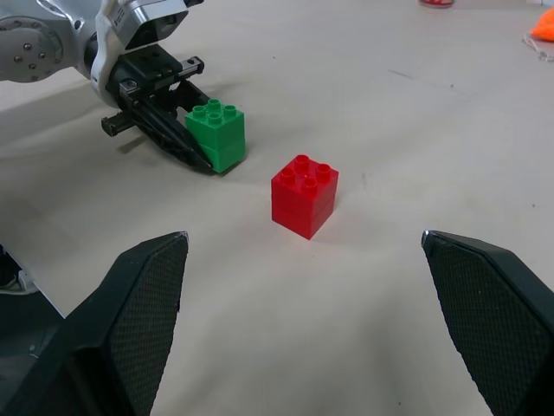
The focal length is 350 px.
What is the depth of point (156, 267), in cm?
7.6
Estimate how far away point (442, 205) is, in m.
0.232
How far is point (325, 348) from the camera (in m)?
0.166
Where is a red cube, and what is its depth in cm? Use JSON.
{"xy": [303, 195], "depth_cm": 19.8}
